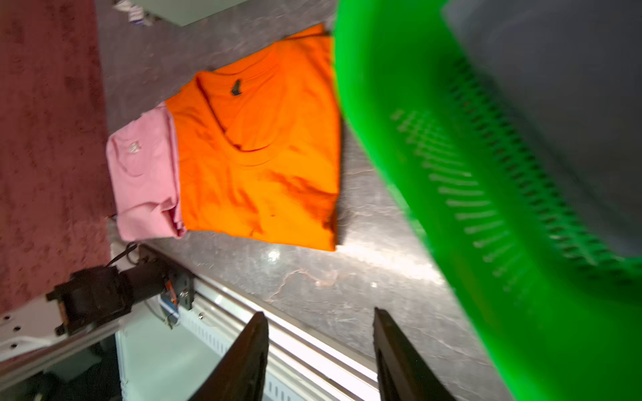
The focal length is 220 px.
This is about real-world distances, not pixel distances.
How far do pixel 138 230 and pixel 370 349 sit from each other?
0.495m

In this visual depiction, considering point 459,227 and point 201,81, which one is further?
point 201,81

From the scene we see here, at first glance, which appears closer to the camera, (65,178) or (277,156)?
(277,156)

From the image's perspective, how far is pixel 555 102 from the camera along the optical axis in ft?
0.433

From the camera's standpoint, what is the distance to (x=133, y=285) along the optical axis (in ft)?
1.286

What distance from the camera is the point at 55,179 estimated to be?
51.6 cm

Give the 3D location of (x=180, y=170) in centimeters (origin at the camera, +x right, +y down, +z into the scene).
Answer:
(-21.7, -3.9, 35.8)

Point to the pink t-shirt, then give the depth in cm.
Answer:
(142, 174), 43.8 cm

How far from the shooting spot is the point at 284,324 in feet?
0.979

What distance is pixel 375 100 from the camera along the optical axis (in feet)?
0.377

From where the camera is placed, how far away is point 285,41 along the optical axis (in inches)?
8.76

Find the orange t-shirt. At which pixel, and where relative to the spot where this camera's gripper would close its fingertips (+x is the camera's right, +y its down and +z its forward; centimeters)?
(264, 156), offset (-6.2, -9.5, 17.0)

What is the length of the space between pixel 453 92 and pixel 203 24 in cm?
33.6

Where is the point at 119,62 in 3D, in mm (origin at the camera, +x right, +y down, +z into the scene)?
(-401, -254, 457)

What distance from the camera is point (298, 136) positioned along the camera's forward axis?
0.237 m

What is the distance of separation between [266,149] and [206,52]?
17.8 cm

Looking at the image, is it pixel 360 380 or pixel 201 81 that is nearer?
pixel 360 380

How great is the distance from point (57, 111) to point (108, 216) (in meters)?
0.250

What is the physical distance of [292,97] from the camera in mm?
233
